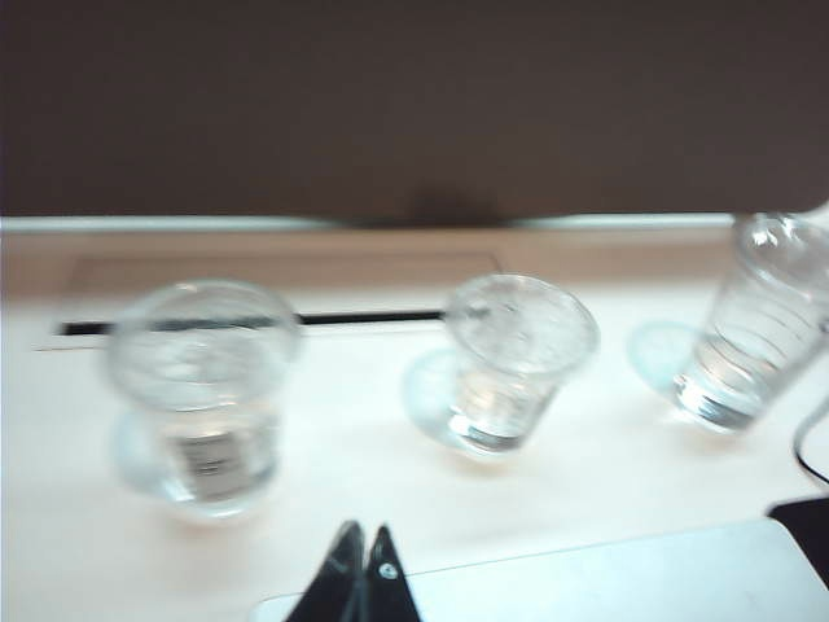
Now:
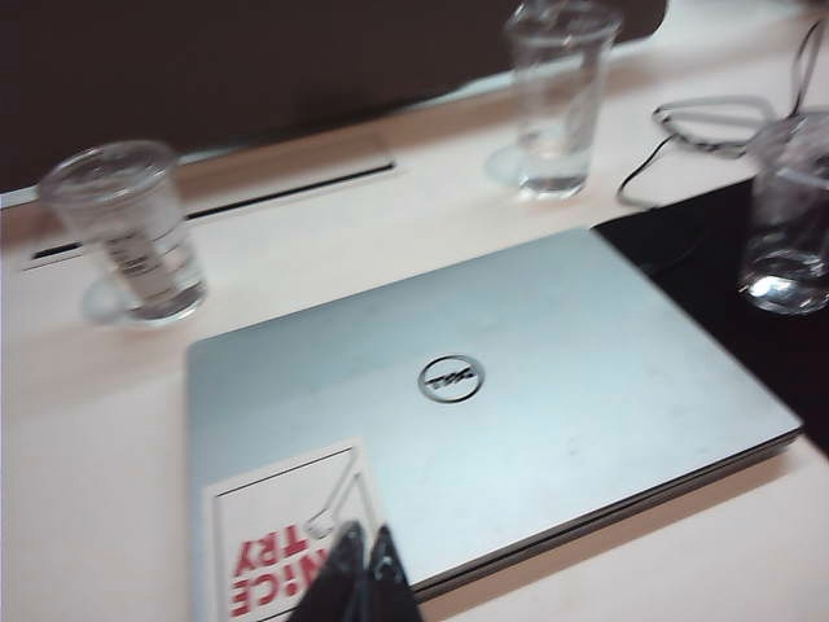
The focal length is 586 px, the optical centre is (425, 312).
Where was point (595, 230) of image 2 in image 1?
[781, 514]
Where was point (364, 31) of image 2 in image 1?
[518, 141]
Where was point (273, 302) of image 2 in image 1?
[364, 518]
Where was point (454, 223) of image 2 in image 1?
[594, 438]
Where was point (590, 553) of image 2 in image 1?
out of view
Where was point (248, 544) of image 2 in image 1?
out of view
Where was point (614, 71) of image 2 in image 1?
hidden
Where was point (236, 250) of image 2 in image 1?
[318, 402]
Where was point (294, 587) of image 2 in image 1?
out of view
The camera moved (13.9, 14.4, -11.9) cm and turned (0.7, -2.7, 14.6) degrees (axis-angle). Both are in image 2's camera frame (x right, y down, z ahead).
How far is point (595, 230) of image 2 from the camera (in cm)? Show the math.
Same point in image 1: (781, 514)
Lens distortion: small
Corrected for the turn = (781, 514) rotated by (-0.7, 2.7, -14.6) degrees = (863, 425)
Parallax in x = 863 - 595 = 268 px
Pixels from centre = 863 - 425 = 438 px
Depth = (focal length × move right - pixels from centre × move ahead) / parallax = (586 × 13.9 - 438 × (-11.9)) / 268 = (8145.4 - (-5212.2)) / 268 = 13357.6 / 268 = 49.8 cm
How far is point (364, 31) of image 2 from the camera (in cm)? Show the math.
Same point in image 1: (518, 141)
Lens distortion: small
Corrected for the turn = (518, 141) rotated by (-0.7, 2.7, -14.6) degrees = (500, 126)
Parallax in x = 500 - 364 = 136 px
Pixels from centre = 500 - 425 = 75 px
Depth = (focal length × move right - pixels from centre × move ahead) / parallax = (586 × 13.9 - 75 × (-11.9)) / 136 = (8145.4 - (-892.5)) / 136 = 9037.9 / 136 = 66.5 cm
